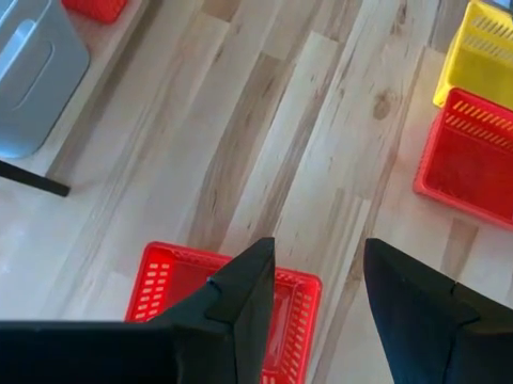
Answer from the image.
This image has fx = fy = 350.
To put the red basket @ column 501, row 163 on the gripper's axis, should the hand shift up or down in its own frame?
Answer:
down
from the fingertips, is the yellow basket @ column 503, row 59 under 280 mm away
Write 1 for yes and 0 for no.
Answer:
0
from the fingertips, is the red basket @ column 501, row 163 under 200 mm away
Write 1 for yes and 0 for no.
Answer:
0
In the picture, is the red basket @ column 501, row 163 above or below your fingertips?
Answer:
above
